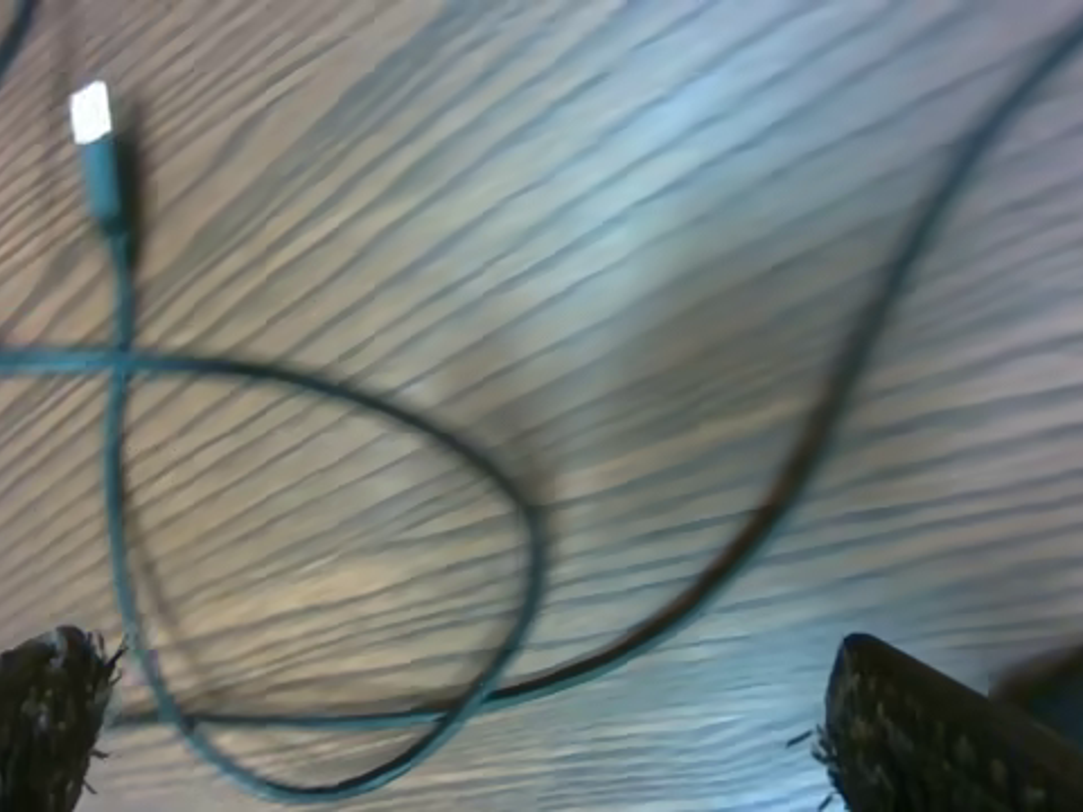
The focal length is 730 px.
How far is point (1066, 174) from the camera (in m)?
0.14
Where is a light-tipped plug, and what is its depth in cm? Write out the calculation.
Position in the image: (93, 118)
Opposite edges: (87, 87), (108, 235)
Size in the image = sqrt((108 - 87)^2 + (235 - 87)^2) = 149 px
True size: about 4.3 cm
Distance = focal length * true size / size in the image = 730 * 4.3 / 149 = 21.1 cm
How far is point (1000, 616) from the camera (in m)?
0.16
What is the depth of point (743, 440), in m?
0.17
